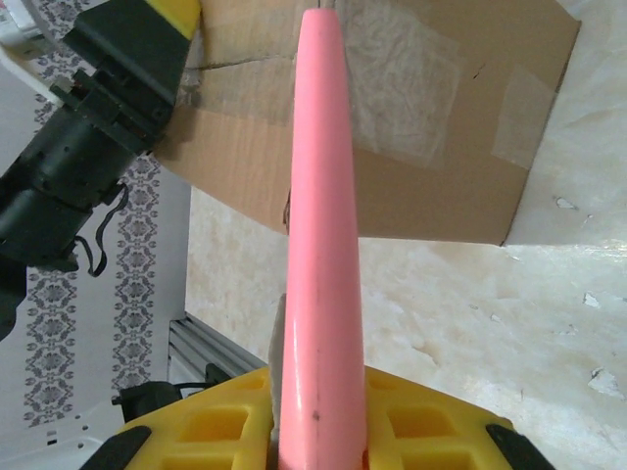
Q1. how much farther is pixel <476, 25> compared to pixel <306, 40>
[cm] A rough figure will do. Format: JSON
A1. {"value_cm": 9}

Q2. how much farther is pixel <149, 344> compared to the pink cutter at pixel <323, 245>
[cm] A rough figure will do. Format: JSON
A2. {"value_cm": 70}

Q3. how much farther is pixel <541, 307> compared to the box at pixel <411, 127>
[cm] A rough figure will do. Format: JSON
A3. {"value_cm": 6}

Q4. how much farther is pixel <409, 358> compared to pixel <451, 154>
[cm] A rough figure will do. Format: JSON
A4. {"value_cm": 11}

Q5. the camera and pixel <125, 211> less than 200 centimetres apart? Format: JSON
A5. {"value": true}

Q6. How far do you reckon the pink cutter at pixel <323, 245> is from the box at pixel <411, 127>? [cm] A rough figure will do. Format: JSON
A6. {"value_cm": 12}

